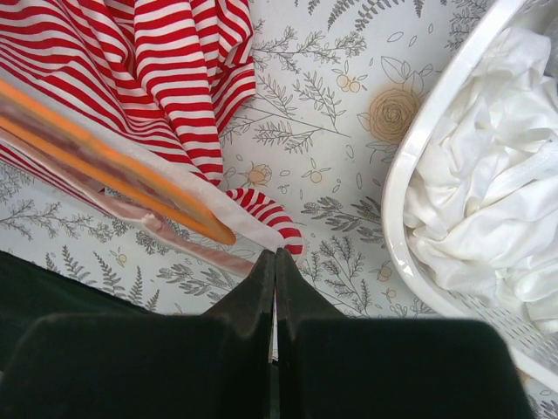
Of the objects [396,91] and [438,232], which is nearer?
[438,232]

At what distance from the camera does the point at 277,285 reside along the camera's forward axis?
0.103m

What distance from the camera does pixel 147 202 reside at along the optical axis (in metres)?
0.171

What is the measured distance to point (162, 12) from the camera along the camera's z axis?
0.673 ft

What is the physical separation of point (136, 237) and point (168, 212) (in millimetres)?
151

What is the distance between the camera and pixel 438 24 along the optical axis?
25.3cm

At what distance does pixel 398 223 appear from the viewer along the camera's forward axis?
0.193 m

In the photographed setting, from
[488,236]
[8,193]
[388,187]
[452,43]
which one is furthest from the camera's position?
[8,193]

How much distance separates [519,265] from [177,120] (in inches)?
10.06

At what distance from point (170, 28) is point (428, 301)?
0.739 ft

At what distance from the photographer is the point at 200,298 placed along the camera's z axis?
0.309 metres

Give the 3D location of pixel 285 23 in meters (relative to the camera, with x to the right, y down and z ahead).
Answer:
(0.005, -0.147, 0.263)

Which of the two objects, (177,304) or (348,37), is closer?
(348,37)

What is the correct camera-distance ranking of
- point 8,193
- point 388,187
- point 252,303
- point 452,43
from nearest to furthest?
point 252,303 → point 388,187 → point 452,43 → point 8,193

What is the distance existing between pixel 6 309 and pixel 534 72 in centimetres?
47.2

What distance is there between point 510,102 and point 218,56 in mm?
197

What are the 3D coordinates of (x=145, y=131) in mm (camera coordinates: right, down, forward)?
(-83, -51, 212)

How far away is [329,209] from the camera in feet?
0.932

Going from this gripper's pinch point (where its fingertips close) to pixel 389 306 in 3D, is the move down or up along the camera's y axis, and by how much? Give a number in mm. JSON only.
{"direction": "down", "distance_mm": 61}

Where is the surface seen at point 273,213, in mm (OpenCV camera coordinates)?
(-4, 0, 200)

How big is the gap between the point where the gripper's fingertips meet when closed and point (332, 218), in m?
0.144

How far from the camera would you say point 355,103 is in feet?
0.879

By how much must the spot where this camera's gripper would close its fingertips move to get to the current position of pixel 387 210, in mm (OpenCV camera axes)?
(62, -21, 43)

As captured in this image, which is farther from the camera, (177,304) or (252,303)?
(177,304)

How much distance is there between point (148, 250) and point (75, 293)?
0.290ft

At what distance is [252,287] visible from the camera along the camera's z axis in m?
0.098

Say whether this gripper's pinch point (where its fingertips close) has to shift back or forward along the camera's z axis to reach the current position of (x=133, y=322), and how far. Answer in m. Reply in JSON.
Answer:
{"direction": "back", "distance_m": 0.115}
